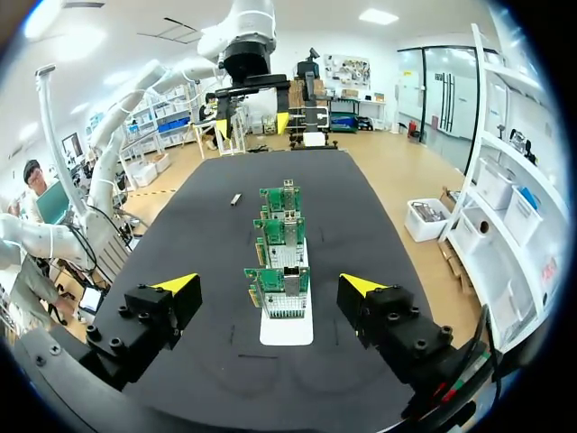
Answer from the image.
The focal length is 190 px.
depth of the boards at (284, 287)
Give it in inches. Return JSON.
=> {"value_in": 7.5}
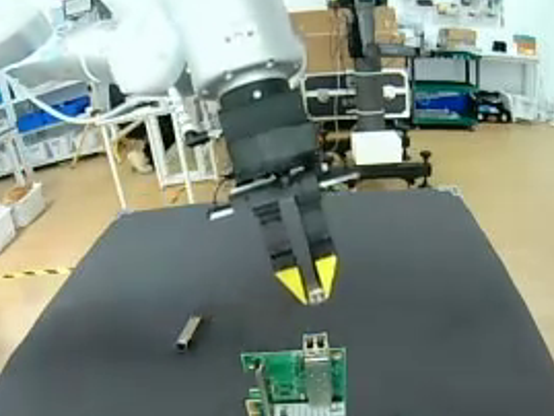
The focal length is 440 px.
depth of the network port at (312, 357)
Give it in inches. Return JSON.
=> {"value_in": 9.5}
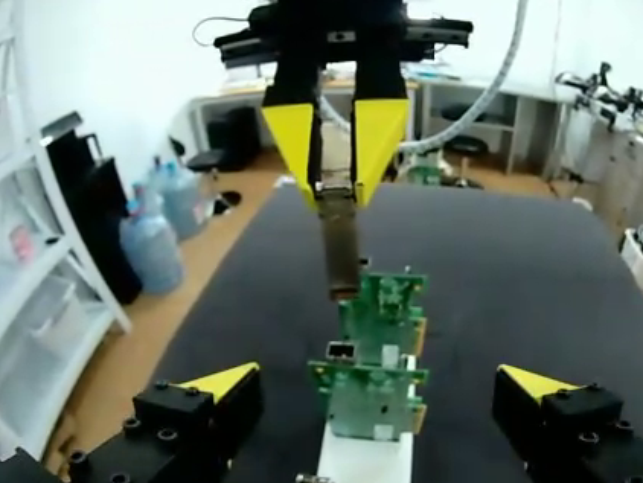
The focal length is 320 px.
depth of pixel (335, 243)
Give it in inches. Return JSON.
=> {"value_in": 5.9}
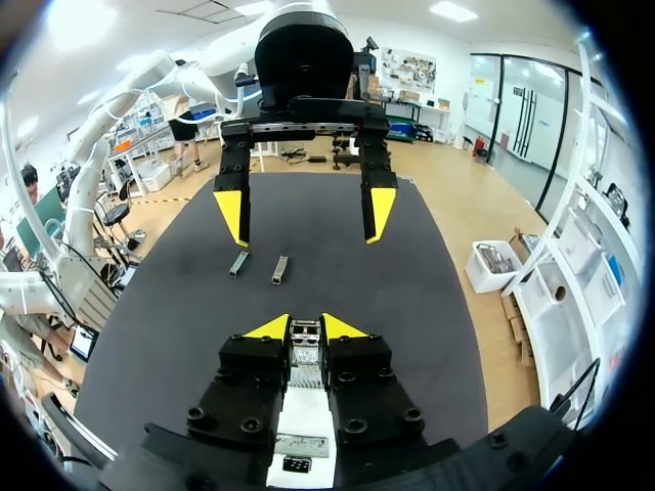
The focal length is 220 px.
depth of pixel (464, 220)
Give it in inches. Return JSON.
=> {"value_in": 63.3}
